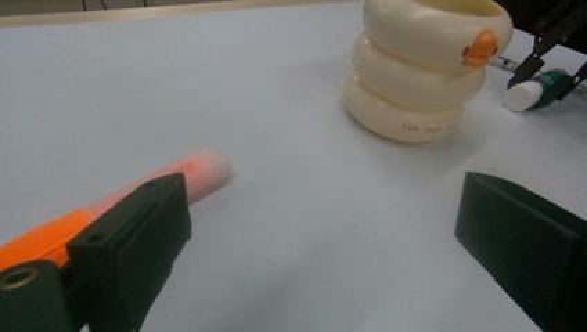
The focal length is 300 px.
Q1. The white cap seen at (537, 91) is how far from the camera (cm)?
A1. 29.3 cm

Q2. So is the surface at (348, 35) further from the camera than 19 cm, would you say?
A2. Yep

Q3. depth from camera for the orange highlighter seen at (57, 234)
(in cm)
A3. 13.7 cm

Q4. Find which of the orange duck bill seen at (482, 49) and the surface at (200, 278) lies farther from the camera.
A4. The orange duck bill seen at (482, 49)

Q5. Find the distance between the surface at (133, 154) and the camera. (in cm)
A5. 19.9 cm

